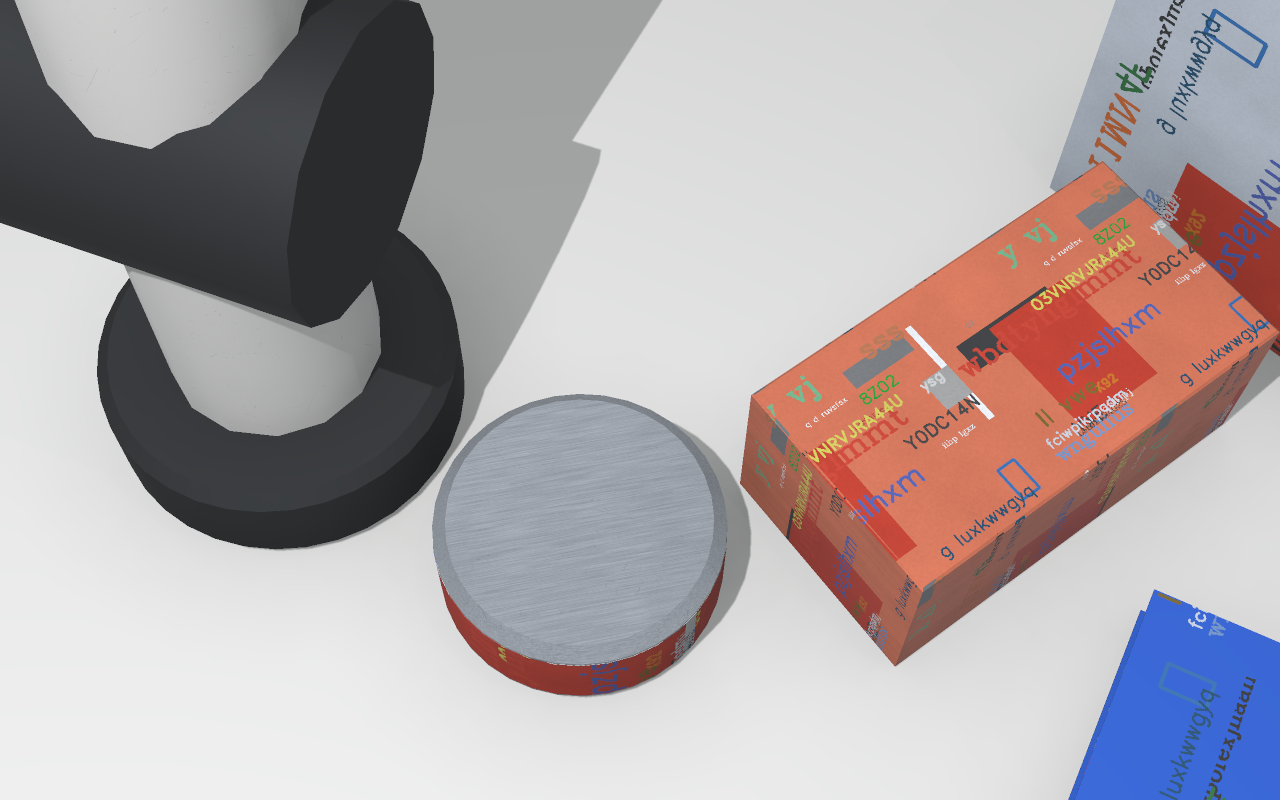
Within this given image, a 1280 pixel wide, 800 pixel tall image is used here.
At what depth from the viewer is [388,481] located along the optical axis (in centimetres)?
55.2

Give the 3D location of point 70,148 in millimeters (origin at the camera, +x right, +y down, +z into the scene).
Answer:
(-130, -57, 428)

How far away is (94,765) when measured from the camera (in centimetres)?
53.7

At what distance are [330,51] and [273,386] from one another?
13.1 cm

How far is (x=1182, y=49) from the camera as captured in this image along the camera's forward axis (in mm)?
540

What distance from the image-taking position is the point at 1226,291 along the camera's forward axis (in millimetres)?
544

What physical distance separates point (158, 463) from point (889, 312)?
0.22 m

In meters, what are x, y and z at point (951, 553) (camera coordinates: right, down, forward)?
(0.084, 0.041, 0.504)

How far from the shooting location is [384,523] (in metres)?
0.57

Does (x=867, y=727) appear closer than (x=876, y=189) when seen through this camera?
Yes

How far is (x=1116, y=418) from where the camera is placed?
52.4cm

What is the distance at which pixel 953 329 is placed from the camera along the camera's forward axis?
53.7 cm

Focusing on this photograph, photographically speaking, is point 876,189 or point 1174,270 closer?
point 1174,270

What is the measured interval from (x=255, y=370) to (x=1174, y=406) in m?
0.26

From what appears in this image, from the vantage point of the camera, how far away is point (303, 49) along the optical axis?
420 millimetres

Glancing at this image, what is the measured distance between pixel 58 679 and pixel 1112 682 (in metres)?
0.31

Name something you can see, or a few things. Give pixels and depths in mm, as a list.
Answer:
- can (580, 544): 532 mm
